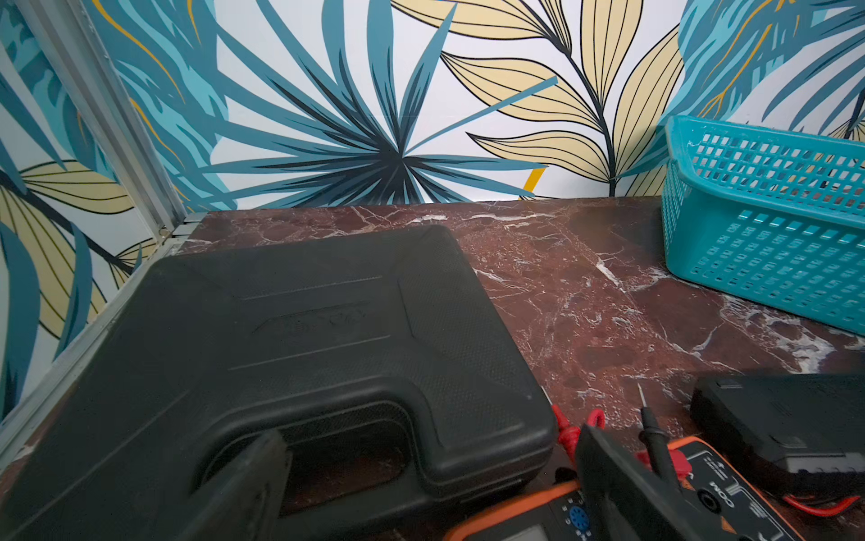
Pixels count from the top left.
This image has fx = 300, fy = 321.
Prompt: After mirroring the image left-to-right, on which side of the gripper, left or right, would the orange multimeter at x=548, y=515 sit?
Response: left

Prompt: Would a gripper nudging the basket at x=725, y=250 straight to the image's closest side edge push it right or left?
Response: right

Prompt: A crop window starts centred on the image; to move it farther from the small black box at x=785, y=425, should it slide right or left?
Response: left

